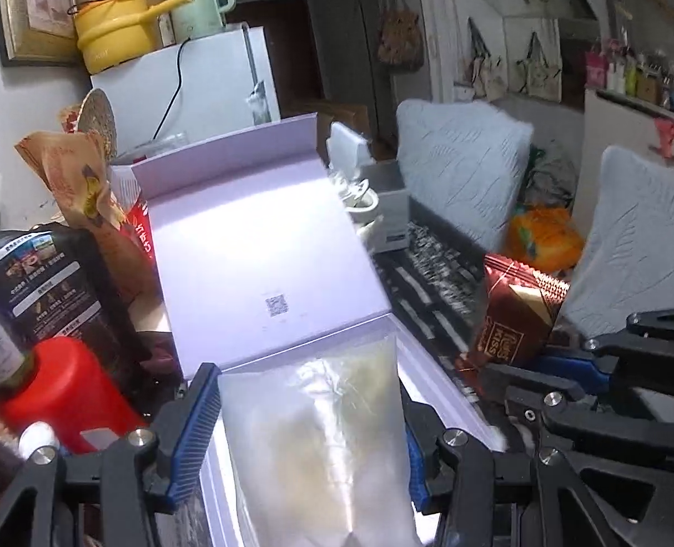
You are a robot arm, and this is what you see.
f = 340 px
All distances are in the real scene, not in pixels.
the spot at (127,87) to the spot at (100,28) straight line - 8.0 inches.
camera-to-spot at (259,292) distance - 13.3 inches.
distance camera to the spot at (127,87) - 27.5 inches.
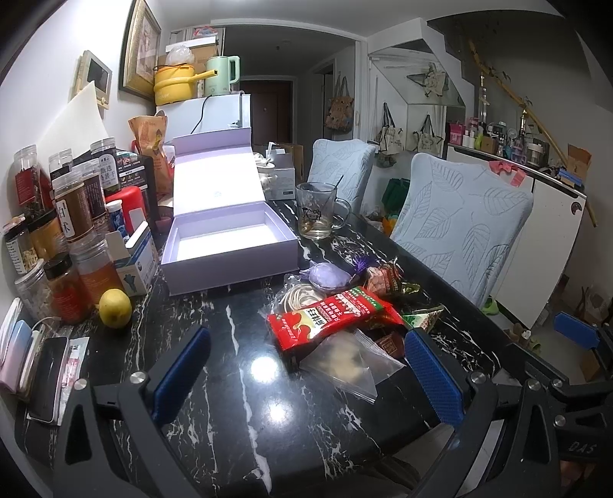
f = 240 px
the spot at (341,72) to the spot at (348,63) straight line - 8.7 inches.
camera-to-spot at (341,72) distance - 77.1 inches.
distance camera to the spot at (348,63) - 68.9 inches.
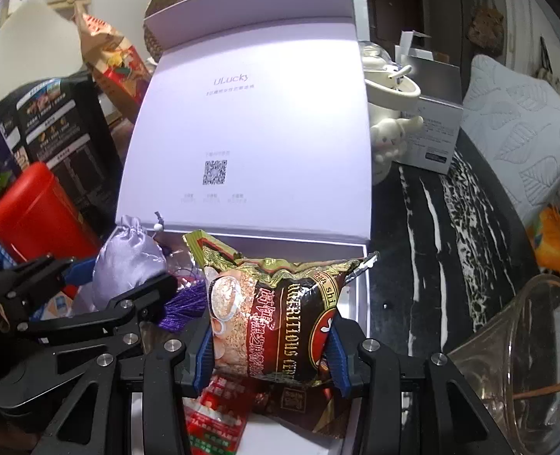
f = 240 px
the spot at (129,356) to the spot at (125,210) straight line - 6.2 inches.
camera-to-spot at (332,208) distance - 5.9 inches.
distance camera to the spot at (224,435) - 4.2 inches.
